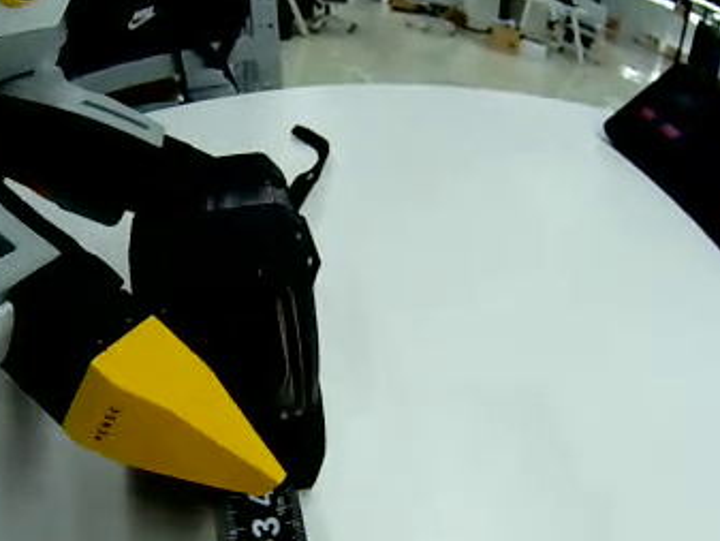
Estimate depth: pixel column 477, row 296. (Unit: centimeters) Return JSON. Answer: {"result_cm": 20.3}
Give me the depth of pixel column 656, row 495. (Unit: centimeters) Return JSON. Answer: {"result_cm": 13.6}
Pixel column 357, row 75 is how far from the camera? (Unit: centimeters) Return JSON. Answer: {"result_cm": 256.4}
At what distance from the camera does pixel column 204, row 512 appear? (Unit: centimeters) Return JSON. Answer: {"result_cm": 12.7}
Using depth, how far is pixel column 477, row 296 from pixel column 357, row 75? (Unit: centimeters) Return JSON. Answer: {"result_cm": 264.4}
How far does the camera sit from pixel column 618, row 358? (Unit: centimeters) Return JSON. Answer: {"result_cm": 18.4}
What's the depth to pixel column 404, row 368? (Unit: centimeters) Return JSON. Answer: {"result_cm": 17.4}
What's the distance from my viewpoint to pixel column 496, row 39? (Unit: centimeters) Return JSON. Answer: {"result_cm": 356.5}
